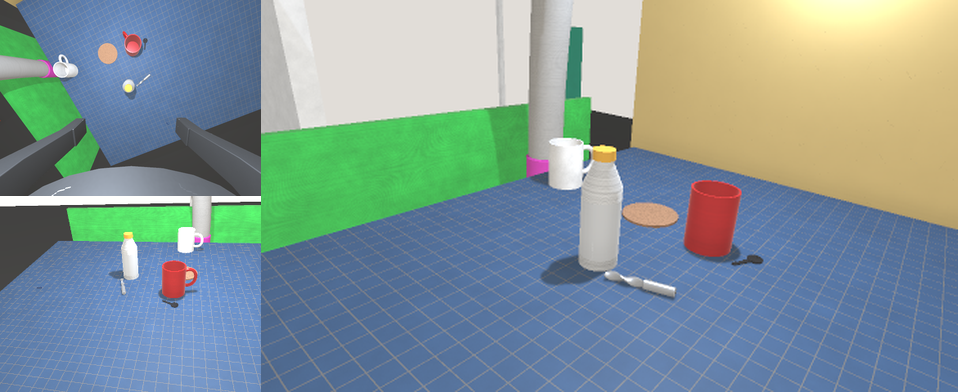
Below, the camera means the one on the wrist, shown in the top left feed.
[request] What's the distance to the coaster located at 107,53 from the camera position?
[reply] 53.1 cm.
[request] I'm trying to figure out how much farther back the key located at 145,42 is than the bottle located at 128,86. Any idea?
[reply] 10.8 cm.
[request] Distance, the bottle located at 128,86 to the coaster located at 107,53?
[reply] 24.0 cm.
[request] The mug located at 132,44 — depth?
[reply] 52.1 cm.
[request] Could you work out the distance between point 118,96 and the mug located at 132,44?
[reply] 27.8 cm.
[request] Seen from the camera, which is farther off, point 133,0 or point 224,111?
[reply] Point 224,111.
